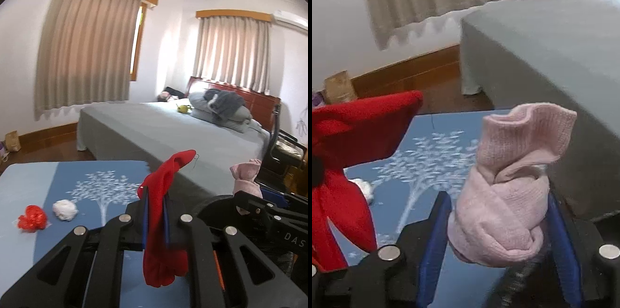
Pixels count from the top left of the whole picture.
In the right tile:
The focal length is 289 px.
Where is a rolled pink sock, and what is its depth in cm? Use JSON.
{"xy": [508, 206], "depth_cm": 10.7}
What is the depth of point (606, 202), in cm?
64.4
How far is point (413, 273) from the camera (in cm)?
7.2
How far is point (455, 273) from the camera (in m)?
0.282
